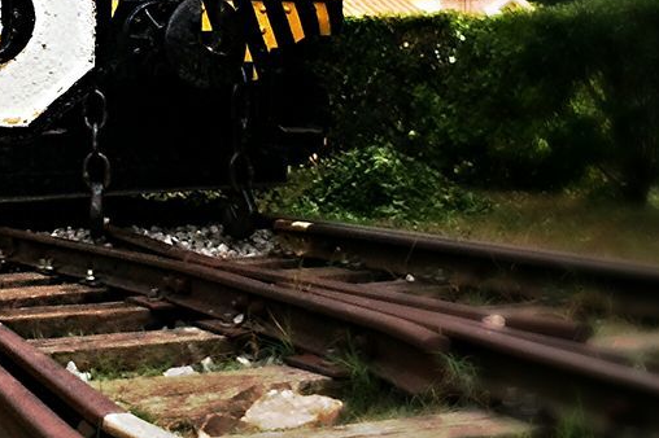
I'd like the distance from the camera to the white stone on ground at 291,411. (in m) 3.10
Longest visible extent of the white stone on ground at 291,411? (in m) 0.20
